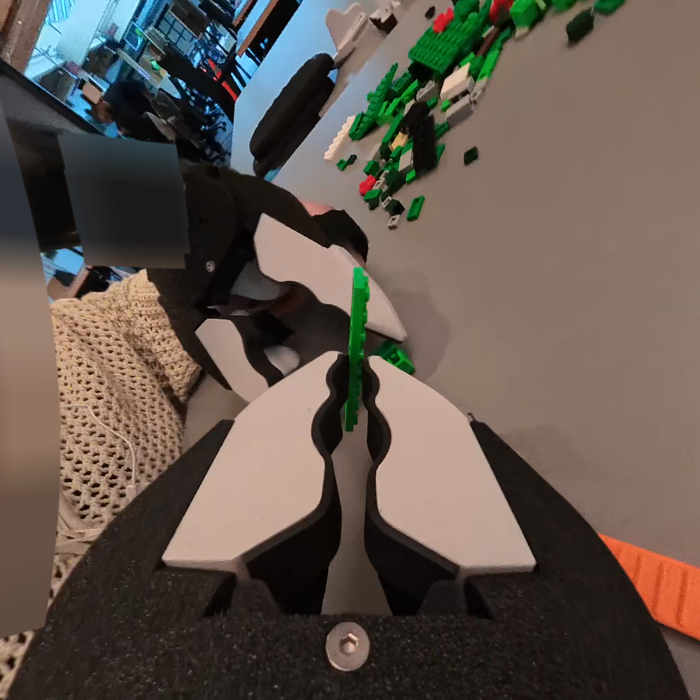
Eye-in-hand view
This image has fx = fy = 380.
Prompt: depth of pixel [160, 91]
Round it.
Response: 434 cm

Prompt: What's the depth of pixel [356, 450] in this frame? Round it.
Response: 19 cm

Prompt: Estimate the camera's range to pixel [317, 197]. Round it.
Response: 38 cm

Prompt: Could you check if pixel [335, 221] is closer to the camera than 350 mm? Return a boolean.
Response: true

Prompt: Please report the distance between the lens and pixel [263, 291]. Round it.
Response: 23 cm

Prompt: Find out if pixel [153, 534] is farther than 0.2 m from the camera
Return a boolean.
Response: false

